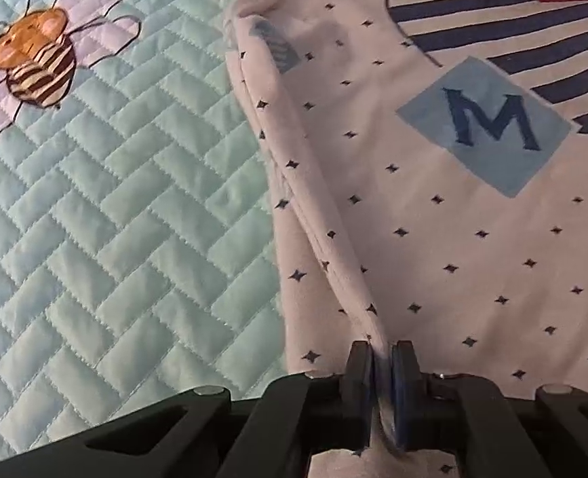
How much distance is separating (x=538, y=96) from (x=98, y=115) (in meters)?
0.218

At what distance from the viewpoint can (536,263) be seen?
0.630 feet

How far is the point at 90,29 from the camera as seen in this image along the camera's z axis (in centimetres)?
24.3

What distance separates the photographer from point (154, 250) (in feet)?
0.625

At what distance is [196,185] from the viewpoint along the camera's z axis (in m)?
0.203

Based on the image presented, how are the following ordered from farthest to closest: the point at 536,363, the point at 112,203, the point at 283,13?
the point at 283,13 > the point at 112,203 > the point at 536,363

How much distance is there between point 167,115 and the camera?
0.218m

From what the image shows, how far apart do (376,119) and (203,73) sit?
8.5 centimetres

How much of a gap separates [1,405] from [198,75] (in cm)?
16.7

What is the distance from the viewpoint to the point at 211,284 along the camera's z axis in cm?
18.6

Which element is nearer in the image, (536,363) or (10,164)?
(536,363)

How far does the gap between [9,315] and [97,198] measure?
2.35 inches

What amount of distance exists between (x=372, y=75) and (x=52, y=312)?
6.85 inches

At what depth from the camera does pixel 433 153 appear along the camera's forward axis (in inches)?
8.35

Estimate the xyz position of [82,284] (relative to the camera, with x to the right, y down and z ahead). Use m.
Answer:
(-0.082, 0.017, 0.182)

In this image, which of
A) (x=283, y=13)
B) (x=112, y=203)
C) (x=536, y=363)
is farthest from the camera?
(x=283, y=13)

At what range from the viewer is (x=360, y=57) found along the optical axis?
23.3cm

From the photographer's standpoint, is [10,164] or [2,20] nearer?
[10,164]

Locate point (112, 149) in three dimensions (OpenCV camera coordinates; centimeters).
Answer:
(-8.0, -3.8, 20.9)

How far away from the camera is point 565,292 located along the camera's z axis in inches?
7.34

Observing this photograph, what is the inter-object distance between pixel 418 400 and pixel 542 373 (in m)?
0.096

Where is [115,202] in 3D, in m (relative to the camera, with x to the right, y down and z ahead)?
(-0.073, -0.014, 0.198)
